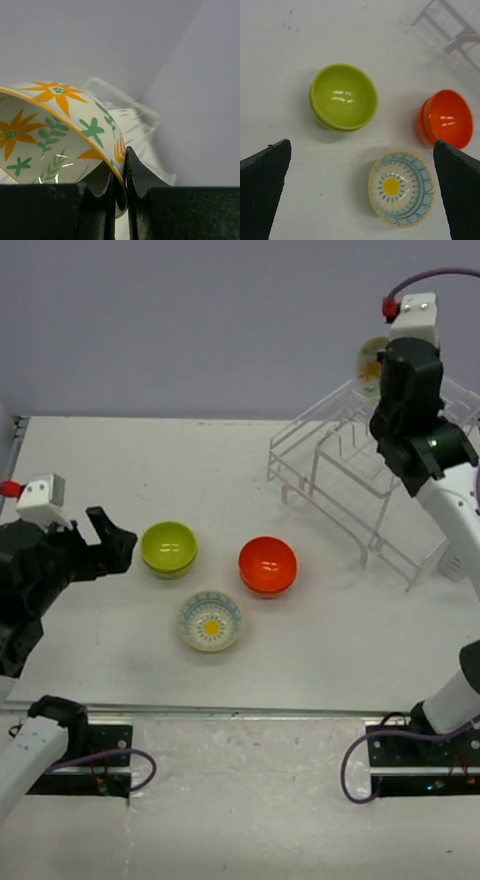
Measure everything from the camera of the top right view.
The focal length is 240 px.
Tell the distance of the fingers tips to the blue-rimmed bowl at (401,188). Measure in cm. Roughly is fine. Digits only.

31

The yellow-green bowl at (343,96) — how far ahead of the fingertips along the approach axis (cm)? Roughly is fine. Digits only.

23

In a straight line, how far is the orange-red bowl at (446,119) from the fingertips (cm)? Roughly is fine. Digits only.

36

Which way should the end effector shift to line up with the yellow-green bowl at (343,96), left or right?

left

